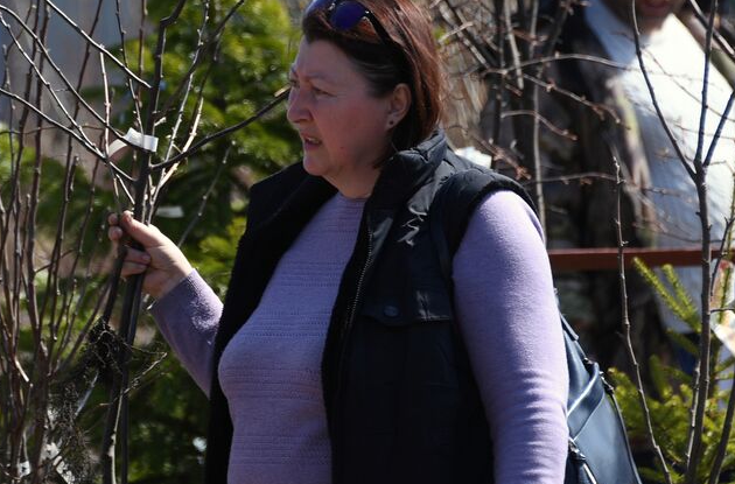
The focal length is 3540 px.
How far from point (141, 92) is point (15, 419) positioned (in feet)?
2.56

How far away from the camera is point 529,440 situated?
15.5 feet

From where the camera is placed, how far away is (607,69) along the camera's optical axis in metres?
9.34

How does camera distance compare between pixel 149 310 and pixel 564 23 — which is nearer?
pixel 149 310

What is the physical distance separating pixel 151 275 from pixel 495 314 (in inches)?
39.0

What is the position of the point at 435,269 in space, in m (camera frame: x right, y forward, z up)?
(0.10, 4.95, -0.04)

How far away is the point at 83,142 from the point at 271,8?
11.2 feet

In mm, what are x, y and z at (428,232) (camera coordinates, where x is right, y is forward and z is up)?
(86, 5002, 13)

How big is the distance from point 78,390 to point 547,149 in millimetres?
4084

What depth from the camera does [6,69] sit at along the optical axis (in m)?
5.41

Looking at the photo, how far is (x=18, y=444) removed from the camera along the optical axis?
5571mm

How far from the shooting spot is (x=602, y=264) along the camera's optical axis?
26.9 feet

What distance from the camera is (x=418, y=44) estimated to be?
17.3ft

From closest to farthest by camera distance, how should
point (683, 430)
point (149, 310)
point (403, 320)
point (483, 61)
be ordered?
point (403, 320)
point (149, 310)
point (683, 430)
point (483, 61)

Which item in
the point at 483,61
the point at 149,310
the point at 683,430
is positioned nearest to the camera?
the point at 149,310

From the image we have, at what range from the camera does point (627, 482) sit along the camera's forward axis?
5388 mm

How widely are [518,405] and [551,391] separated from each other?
0.05m

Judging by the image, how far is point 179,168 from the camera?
6015 mm

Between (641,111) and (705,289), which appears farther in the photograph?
(641,111)

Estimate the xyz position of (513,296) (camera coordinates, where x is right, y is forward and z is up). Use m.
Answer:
(0.20, 4.87, -0.08)

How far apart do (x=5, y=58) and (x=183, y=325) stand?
0.53 m

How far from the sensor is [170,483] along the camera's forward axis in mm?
8137

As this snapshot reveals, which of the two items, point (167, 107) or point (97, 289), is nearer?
point (167, 107)
